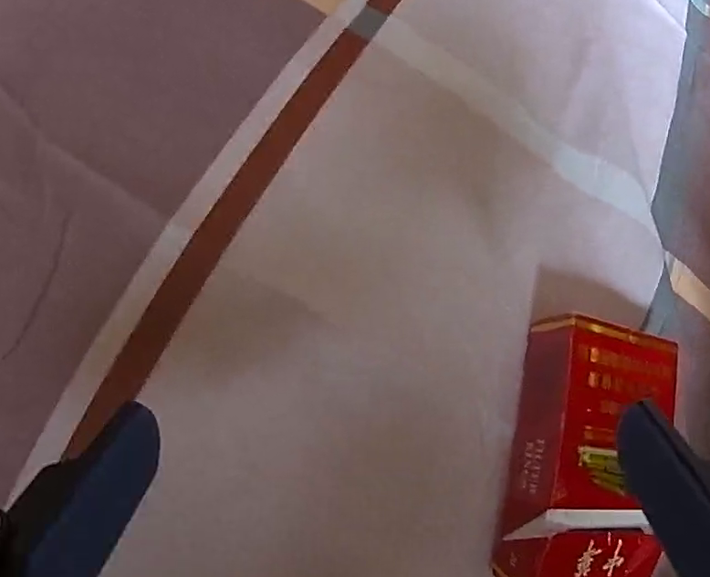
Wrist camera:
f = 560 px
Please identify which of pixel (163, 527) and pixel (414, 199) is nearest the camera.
pixel (163, 527)
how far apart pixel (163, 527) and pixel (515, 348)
4.7 inches
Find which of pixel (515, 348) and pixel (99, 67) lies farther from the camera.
pixel (515, 348)
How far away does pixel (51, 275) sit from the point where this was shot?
5.1 inches
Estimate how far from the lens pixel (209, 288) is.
5.7 inches
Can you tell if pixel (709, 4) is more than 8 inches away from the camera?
yes
